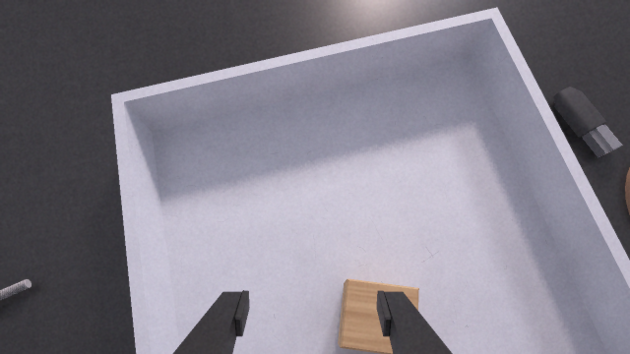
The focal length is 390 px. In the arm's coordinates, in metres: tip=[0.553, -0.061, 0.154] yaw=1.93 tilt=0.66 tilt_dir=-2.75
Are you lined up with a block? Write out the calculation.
Block: pixel (365, 316)
Where the gripper would land, going straight down: (315, 302)
Offset right in the picture ~ 0.022 m
Offset up in the picture ~ -0.006 m
Picture right, in the arm's axes = (cos(yaw), sin(yaw)) = (cos(1.93), sin(1.93)) = (-0.352, 0.936)
Picture up, in the arm's axes = (-sin(yaw), cos(yaw)) = (-0.936, -0.352)
Move = offset right * picture right + offset up * picture up = 0.022 * (-0.352, 0.936) + (-0.006) * (-0.936, -0.352) = (-0.002, 0.023) m
Target = tip + move = (0.553, -0.061) + (-0.002, 0.023) = (0.551, -0.038) m
Length of the move = sqrt((-0.002)**2 + 0.023**2) = 0.023 m
Lined up (within 0.02 m)? 0.023 >= 0.02, so no
